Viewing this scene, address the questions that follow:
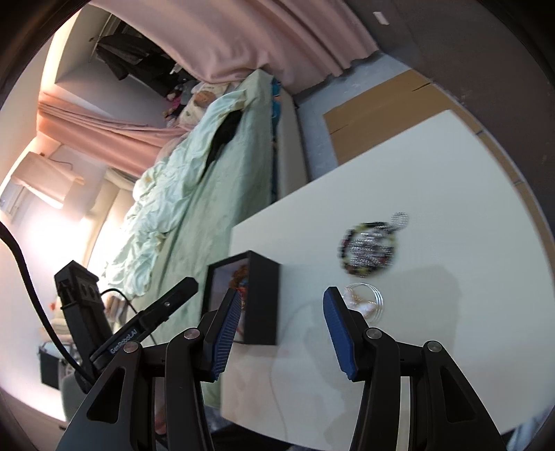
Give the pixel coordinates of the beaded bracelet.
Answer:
(368, 248)

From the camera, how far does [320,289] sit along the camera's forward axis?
9.48 inches

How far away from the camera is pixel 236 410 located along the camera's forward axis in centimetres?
23.8

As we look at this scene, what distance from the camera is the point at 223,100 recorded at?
71.2 centimetres

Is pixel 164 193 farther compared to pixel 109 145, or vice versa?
pixel 109 145

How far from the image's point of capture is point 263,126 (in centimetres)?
75.8

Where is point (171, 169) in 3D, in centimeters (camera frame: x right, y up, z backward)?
(-67.0, 42.4, -113.9)

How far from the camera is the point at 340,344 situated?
8.1 centimetres

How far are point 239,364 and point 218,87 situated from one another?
5.853 ft

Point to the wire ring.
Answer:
(368, 299)

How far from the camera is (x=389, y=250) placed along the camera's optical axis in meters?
0.196

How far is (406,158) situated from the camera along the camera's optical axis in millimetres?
216

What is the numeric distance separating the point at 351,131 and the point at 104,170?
2.529 meters

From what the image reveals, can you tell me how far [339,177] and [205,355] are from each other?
276 mm

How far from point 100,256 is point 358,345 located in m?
2.385

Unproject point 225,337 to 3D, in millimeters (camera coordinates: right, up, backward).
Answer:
(-24, -44, -85)

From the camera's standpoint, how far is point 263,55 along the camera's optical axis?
1.061 metres

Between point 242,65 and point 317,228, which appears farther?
point 242,65

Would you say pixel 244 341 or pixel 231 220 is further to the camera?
pixel 231 220
